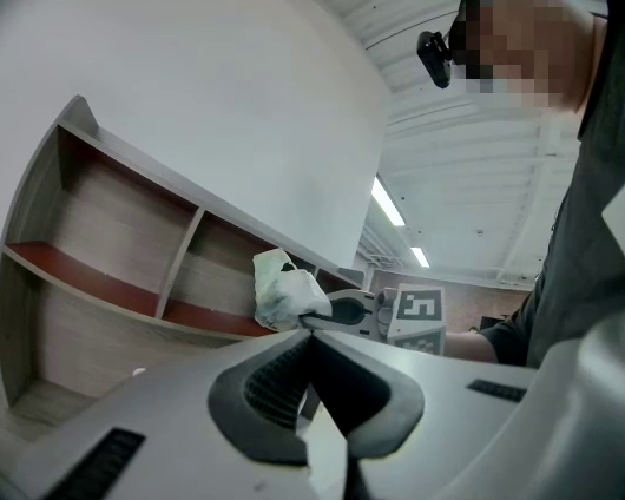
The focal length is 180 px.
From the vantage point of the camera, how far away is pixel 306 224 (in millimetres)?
617

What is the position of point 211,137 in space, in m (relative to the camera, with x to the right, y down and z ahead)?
(-0.260, -0.292, 0.377)

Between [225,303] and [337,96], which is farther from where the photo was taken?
[337,96]

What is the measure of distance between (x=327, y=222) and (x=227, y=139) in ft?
1.467

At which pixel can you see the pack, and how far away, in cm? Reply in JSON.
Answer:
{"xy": [285, 293], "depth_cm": 23.6}

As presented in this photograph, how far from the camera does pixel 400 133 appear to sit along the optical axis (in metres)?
1.634

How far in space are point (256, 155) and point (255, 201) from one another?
0.455 ft

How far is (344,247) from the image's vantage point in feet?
2.571

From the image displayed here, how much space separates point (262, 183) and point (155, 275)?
366 millimetres

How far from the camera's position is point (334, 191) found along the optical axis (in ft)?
2.337

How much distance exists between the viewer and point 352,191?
0.797 metres

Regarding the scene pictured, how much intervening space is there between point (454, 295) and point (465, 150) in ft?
15.336

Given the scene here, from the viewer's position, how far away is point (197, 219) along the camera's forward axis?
10.53 inches

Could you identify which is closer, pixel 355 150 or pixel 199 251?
pixel 199 251

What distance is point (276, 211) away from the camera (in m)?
0.530

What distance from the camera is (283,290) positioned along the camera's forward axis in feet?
0.776

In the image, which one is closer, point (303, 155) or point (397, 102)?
point (303, 155)

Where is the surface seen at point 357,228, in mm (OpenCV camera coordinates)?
(221, -106, 848)
